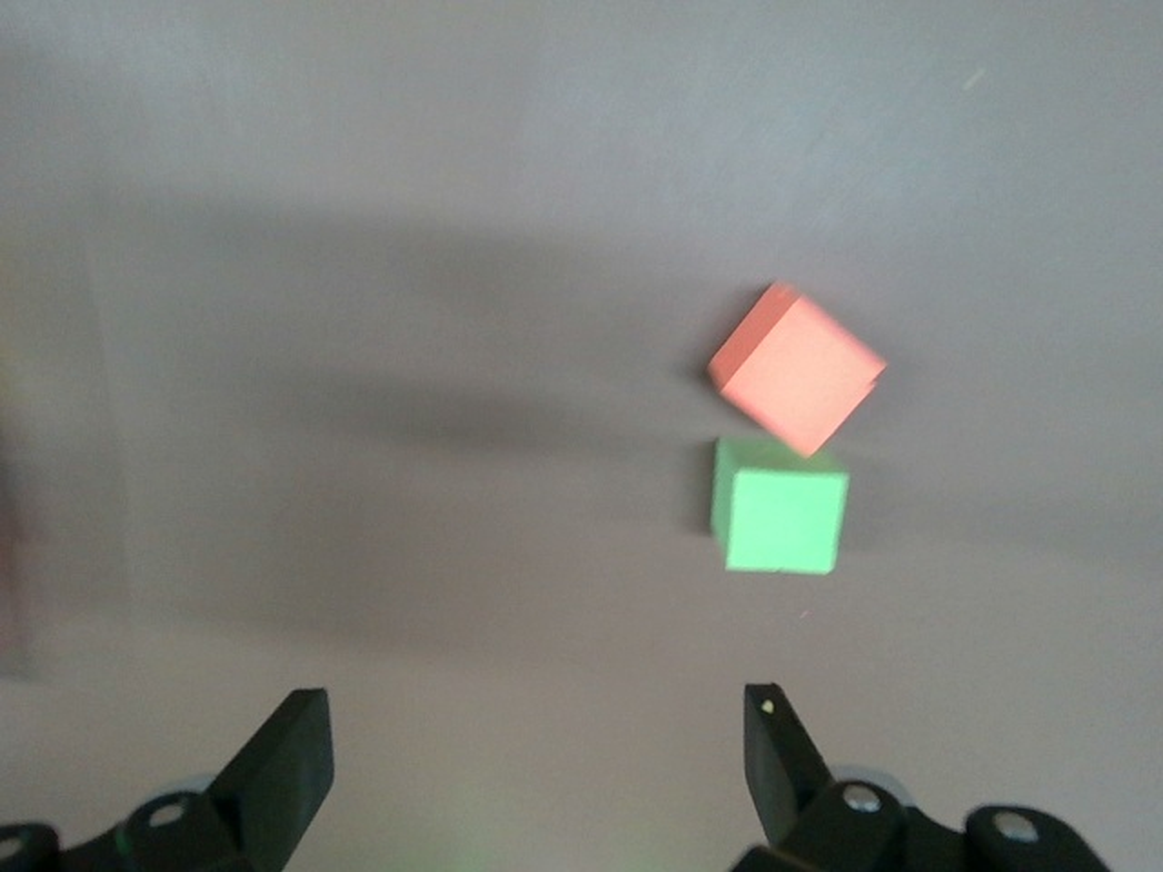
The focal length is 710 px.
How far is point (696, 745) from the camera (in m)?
0.505
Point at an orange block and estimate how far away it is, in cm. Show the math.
Position in the image: (789, 364)
Edges: (738, 325), (848, 415)
Apparent span = √((848 − 738)² + (415 − 325)²) = 142 px
True span ≈ 7.5 cm
Depth = focal length × true span ÷ apparent span = 710 × 7.5 ÷ 142 = 37.5 cm
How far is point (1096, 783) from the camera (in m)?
0.493
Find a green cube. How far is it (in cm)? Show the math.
Position in the image: (776, 513)
Edges: (712, 502), (843, 508)
Apparent span = √((843 − 712)² + (508 − 502)²) = 131 px
True span ≈ 7.4 cm
Depth = focal length × true span ÷ apparent span = 710 × 7.4 ÷ 131 = 40.1 cm
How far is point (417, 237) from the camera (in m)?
0.398
